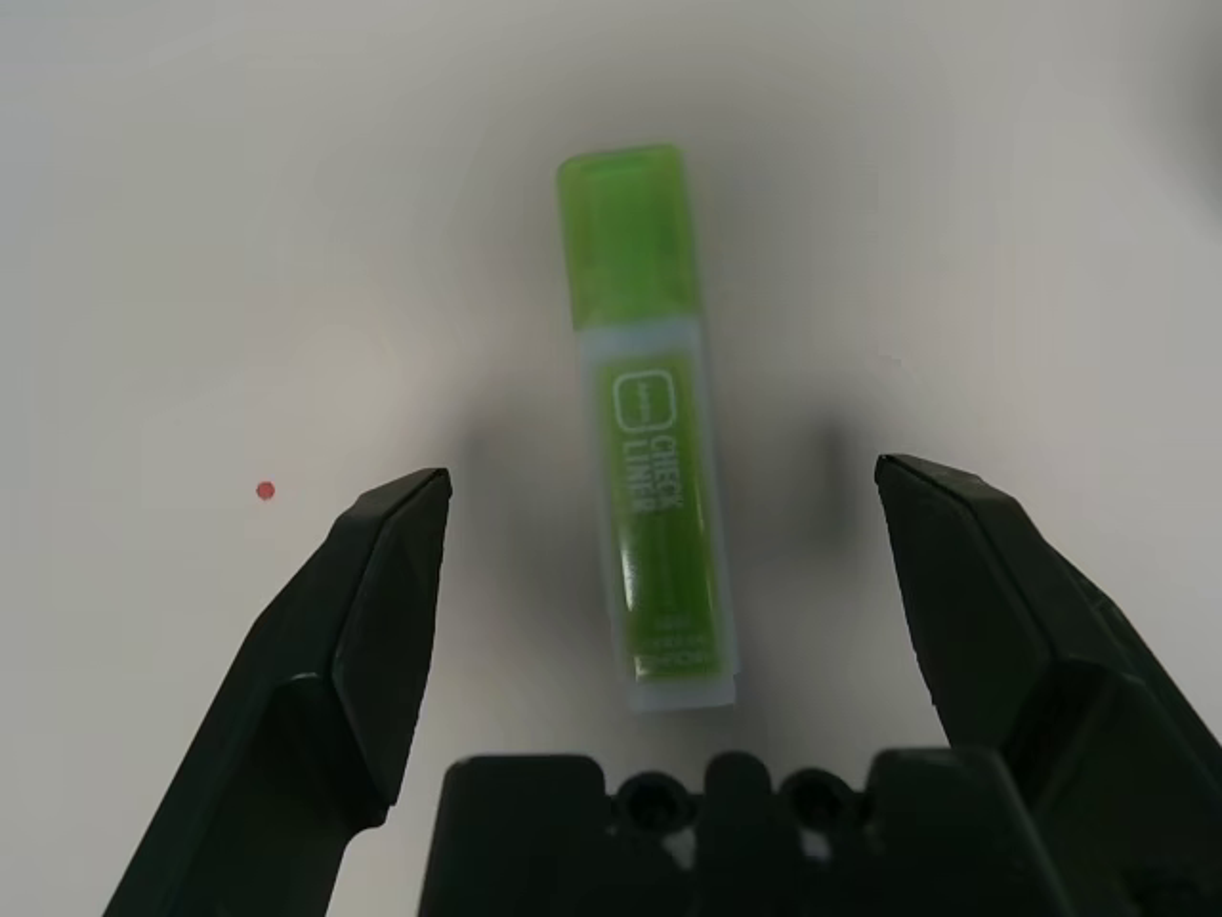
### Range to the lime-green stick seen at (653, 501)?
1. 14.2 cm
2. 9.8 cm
1

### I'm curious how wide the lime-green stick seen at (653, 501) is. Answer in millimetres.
21 mm

